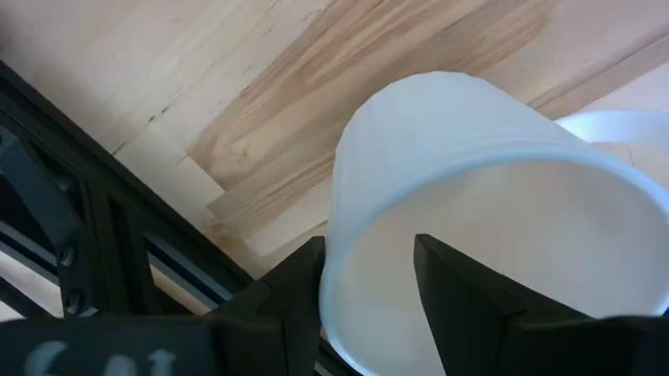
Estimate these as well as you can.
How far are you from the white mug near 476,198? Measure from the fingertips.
About 0.091 m straight-line.
